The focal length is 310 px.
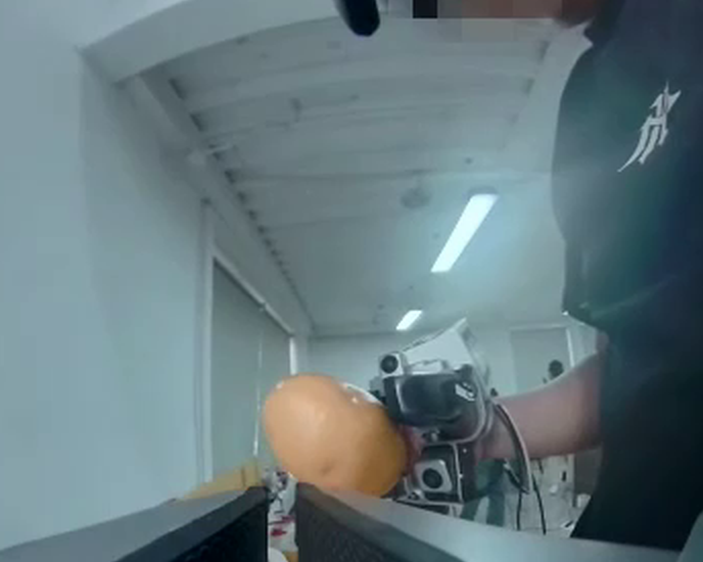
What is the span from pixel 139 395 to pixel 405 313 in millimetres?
4502

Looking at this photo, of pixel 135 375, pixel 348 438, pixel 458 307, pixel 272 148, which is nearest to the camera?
pixel 348 438

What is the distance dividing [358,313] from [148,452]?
434.6 centimetres

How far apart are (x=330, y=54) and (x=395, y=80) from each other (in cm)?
37.4

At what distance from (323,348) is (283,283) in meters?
1.642

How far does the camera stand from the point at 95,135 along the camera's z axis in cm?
87.4

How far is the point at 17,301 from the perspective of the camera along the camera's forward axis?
1.644 ft

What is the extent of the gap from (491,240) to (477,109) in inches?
66.69

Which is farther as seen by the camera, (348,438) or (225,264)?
(225,264)

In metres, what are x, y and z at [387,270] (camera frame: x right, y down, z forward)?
(0.417, -0.121, 3.702)

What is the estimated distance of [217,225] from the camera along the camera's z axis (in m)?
2.127

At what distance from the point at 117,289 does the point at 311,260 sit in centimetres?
244.3

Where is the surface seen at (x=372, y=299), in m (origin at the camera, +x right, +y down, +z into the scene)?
(0.315, 0.262, 4.564)

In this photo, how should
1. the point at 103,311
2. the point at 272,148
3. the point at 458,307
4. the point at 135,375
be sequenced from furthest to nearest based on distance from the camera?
the point at 458,307, the point at 272,148, the point at 135,375, the point at 103,311

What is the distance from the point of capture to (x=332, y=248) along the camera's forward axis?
3152 mm

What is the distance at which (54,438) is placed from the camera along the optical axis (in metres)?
0.522

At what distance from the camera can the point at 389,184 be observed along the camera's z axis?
2.374 meters

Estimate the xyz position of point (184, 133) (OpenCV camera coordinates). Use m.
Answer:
(-0.816, -0.806, 1.413)

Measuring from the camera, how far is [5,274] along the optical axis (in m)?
0.473

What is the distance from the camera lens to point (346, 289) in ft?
13.651

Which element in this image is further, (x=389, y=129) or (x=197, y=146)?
(x=389, y=129)

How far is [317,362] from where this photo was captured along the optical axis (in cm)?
471.4

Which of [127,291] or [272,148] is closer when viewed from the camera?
[127,291]
